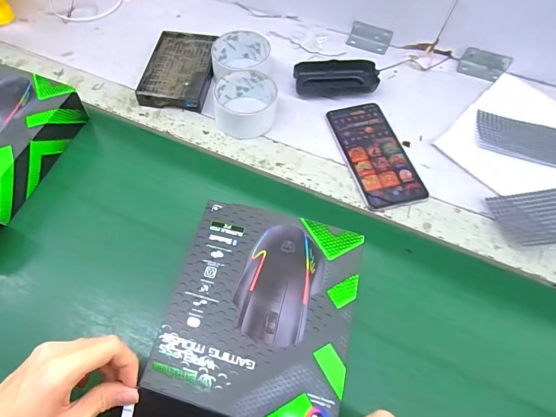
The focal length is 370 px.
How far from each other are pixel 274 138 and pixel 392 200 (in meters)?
0.16

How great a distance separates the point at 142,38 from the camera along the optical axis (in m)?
0.56

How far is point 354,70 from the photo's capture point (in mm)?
530

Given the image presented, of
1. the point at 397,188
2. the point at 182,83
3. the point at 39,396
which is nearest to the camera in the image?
the point at 39,396

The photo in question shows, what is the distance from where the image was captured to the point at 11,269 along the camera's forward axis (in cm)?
37.6

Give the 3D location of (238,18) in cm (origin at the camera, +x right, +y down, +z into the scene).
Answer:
(-6.6, -30.8, 59.5)

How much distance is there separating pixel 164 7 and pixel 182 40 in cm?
11.9

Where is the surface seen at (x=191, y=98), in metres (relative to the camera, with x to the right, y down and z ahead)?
(-0.118, -0.148, 0.485)

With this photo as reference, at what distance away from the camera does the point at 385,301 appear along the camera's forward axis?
396 mm

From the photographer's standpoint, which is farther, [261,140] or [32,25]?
[32,25]

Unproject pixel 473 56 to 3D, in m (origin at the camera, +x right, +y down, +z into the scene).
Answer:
(0.268, -0.213, 0.558)

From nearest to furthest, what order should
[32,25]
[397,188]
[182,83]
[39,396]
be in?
[39,396], [397,188], [182,83], [32,25]

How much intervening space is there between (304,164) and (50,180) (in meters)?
0.32

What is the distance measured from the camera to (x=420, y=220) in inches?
17.45

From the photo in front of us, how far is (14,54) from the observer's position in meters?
0.53

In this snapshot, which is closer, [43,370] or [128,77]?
[43,370]

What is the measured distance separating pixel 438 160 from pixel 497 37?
469 millimetres

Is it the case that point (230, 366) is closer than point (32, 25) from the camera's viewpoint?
Yes

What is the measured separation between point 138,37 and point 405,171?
44.4cm

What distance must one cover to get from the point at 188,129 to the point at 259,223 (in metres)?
0.20

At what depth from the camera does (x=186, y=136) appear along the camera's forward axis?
0.47 m

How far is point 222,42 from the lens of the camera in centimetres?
52.3

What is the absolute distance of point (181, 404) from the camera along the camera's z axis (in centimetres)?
28.5
